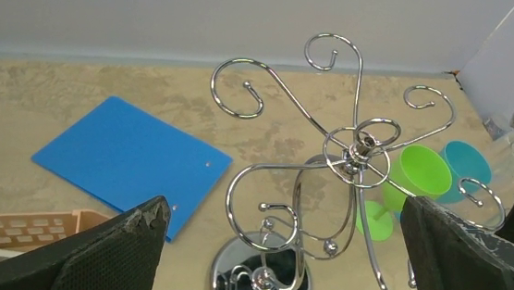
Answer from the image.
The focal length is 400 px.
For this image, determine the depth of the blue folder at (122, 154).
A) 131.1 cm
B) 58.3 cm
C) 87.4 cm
B) 58.3 cm
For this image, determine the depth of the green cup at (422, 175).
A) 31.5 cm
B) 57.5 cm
B) 57.5 cm
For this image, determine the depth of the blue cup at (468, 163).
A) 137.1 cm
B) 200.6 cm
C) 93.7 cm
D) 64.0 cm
D) 64.0 cm
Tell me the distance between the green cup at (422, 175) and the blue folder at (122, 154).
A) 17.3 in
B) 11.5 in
A) 17.3 in
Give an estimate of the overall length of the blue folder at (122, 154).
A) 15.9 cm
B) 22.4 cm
B) 22.4 cm
